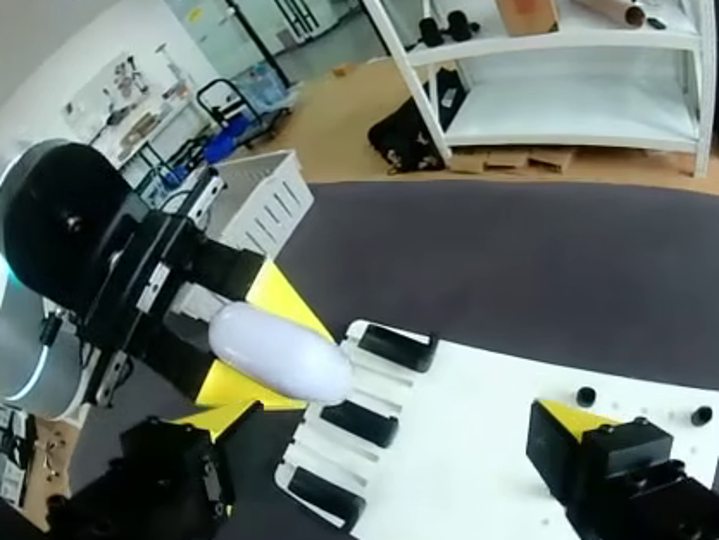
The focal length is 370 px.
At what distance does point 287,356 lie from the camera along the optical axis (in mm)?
115

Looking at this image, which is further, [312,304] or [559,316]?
[312,304]

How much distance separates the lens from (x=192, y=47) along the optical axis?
388.6 centimetres

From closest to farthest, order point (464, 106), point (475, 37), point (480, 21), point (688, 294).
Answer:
point (688, 294) < point (475, 37) < point (480, 21) < point (464, 106)

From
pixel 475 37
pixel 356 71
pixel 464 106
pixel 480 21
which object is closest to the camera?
pixel 475 37

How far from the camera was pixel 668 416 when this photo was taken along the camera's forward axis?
0.479 ft

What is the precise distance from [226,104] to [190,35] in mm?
1610

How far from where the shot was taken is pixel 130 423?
0.419 m

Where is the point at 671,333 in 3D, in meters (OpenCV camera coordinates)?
(0.207, 0.043, 0.175)

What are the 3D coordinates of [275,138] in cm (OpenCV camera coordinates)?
(-78.8, -118.0, 311.0)

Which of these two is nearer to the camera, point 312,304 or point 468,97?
point 312,304

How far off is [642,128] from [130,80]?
16.133 ft

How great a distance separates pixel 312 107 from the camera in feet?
10.368

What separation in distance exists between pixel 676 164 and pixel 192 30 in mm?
5236

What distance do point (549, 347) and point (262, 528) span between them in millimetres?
268

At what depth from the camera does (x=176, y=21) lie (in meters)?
3.581

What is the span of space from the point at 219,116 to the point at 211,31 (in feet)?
5.329

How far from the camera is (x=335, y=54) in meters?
3.497

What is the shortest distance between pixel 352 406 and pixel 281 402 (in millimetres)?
117

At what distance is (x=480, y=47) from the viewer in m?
1.051

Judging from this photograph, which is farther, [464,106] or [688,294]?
[464,106]

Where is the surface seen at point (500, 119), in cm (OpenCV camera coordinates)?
(60.1, -66.8, 142.0)

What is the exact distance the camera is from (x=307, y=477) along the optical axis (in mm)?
221
